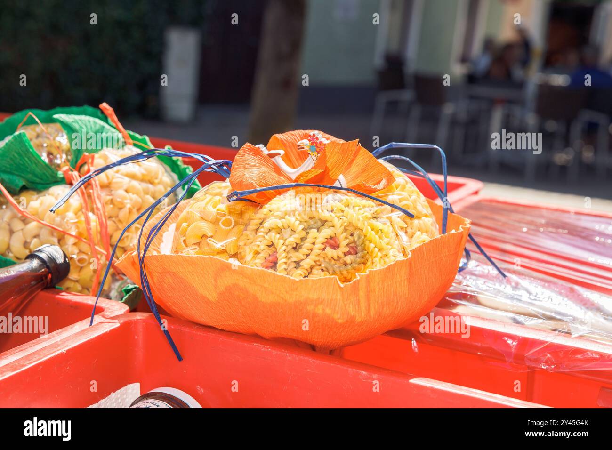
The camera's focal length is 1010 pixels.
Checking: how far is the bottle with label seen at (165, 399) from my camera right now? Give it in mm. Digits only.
731
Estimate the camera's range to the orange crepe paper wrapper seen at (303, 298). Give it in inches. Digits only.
28.1
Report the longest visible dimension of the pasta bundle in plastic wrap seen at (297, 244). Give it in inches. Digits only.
12.2
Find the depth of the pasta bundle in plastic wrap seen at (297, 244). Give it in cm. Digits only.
75.1
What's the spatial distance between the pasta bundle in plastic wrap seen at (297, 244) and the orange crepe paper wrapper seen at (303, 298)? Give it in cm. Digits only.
5.4
